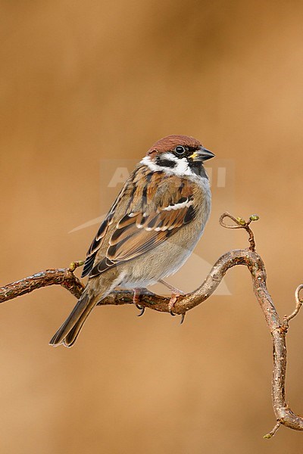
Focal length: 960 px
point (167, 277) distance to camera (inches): 20.4
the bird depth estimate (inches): 20.0
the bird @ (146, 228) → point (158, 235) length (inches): 0.4
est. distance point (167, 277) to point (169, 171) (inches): 2.3
